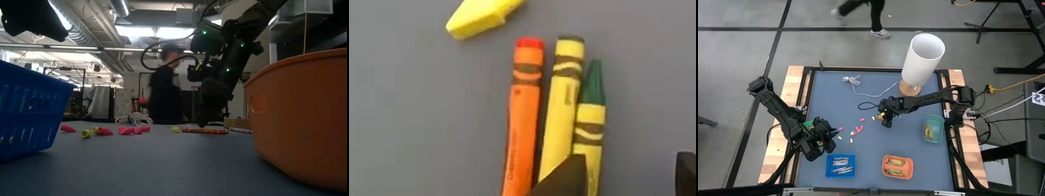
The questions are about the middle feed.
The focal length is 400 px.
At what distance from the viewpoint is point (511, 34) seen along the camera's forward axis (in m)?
0.132

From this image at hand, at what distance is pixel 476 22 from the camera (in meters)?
0.127

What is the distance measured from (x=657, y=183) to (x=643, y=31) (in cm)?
4.8

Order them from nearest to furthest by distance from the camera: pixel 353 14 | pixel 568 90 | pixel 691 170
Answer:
pixel 691 170, pixel 568 90, pixel 353 14

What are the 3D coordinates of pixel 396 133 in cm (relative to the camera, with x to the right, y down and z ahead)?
(-3.8, 1.1, 13.3)

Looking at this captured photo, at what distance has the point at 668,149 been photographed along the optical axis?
0.395ft

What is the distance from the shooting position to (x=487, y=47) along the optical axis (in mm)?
133

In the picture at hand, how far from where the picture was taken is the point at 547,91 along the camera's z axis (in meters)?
0.127

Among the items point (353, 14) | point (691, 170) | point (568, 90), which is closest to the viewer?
point (691, 170)

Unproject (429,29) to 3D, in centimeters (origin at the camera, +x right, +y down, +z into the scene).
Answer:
(-2.9, -2.2, 13.6)

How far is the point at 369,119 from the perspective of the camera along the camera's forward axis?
0.135 metres

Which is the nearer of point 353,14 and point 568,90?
point 568,90

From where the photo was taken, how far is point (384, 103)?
0.443 feet

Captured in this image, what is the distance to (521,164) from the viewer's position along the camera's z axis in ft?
0.388

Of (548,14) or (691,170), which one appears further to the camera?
(548,14)

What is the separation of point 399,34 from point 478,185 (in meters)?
0.054

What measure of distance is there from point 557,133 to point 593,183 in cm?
1.8

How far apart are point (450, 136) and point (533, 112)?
0.093ft

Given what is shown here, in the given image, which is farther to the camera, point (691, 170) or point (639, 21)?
point (639, 21)

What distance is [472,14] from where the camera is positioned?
12.6cm

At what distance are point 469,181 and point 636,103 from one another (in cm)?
5.7

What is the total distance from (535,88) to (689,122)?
49 millimetres

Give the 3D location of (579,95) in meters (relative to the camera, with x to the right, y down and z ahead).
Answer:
(0.017, -0.001, 0.120)
